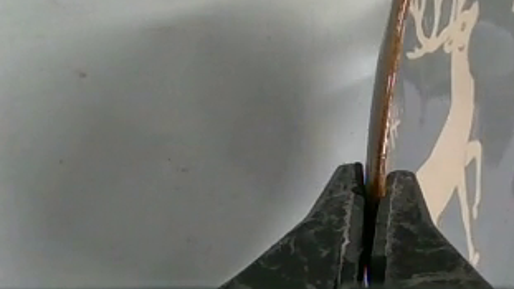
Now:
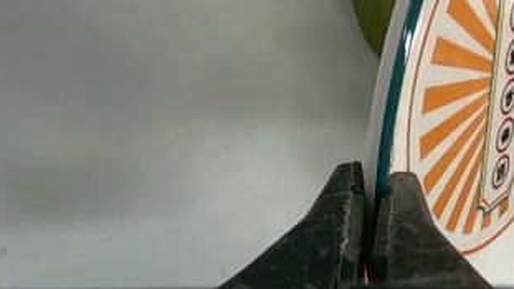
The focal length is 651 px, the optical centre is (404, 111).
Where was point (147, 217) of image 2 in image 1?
out of view
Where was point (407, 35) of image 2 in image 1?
moved
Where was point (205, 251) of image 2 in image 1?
out of view
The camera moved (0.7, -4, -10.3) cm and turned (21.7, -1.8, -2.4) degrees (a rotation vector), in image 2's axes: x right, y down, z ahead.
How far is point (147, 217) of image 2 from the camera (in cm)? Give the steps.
In image 1: out of view, so can't triangulate
Depth ≈ 29.5 cm
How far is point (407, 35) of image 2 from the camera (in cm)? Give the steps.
In image 1: it moved, so can't triangulate
Depth ≈ 13.1 cm
